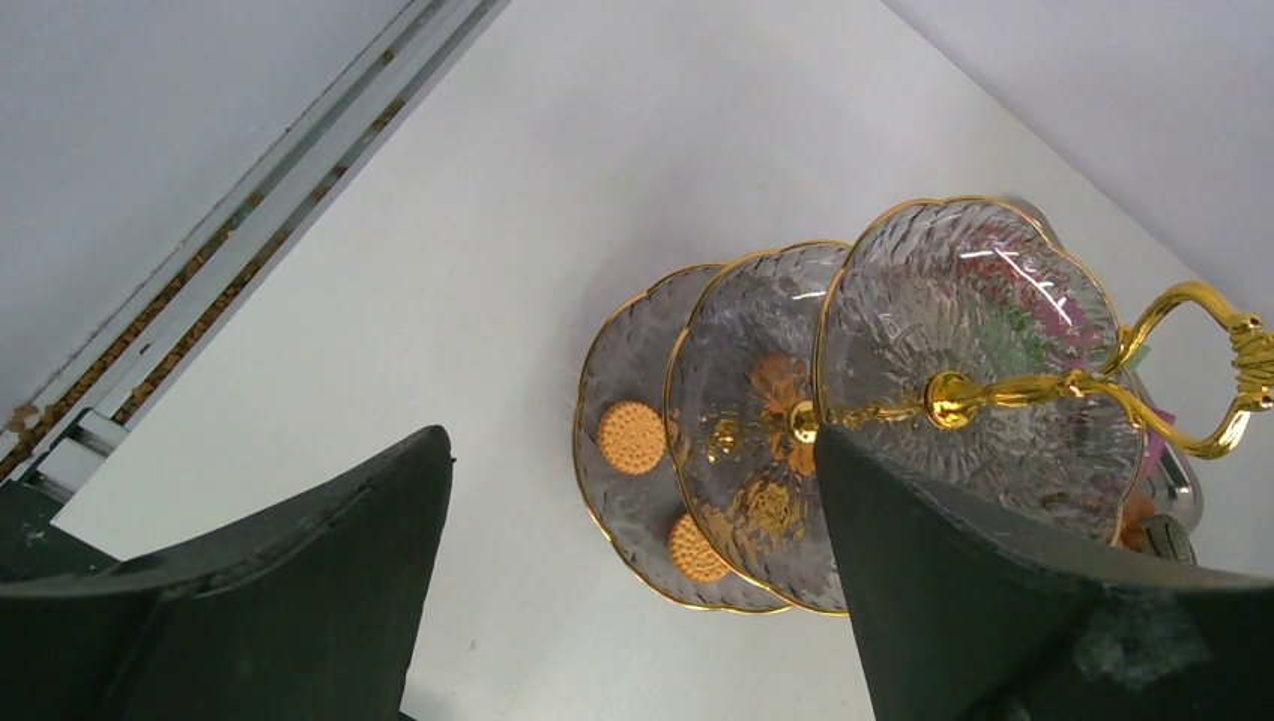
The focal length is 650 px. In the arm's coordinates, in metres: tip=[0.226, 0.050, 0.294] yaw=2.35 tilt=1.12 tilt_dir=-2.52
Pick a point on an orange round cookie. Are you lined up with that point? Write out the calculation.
Orange round cookie: at (630, 428)
Spot straight below the gripper: (502, 481)
Gap right in the image ≈ 0.083 m
Gap up in the image ≈ 0.035 m
Image right, in the arm's axes = (cos(yaw), sin(yaw)) = (cos(2.35), sin(2.35)) = (-0.703, 0.711)
Image up, in the arm's axes = (-sin(yaw), cos(yaw)) = (-0.711, -0.703)
Move = gap right × image right + gap up × image up = 0.083 × (-0.703, 0.711) + 0.035 × (-0.711, -0.703) = (-0.083, 0.034) m
New position = tip + move = (0.226, 0.050) + (-0.083, 0.034) = (0.143, 0.084) m
Distance to move = √((-0.083)² + 0.034²) = 0.090 m
Lined up (within 0.02 m)? 0.090 ≥ 0.02, so no
